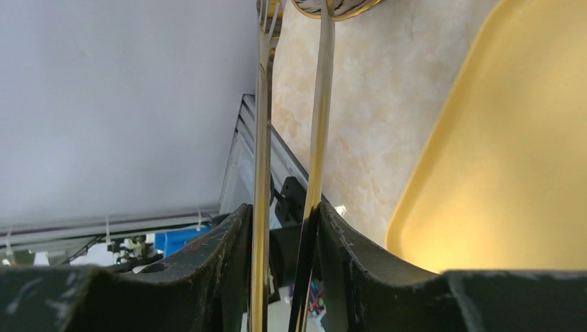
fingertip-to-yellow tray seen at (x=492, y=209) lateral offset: Right 131 mm
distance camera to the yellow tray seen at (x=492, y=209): 189 mm
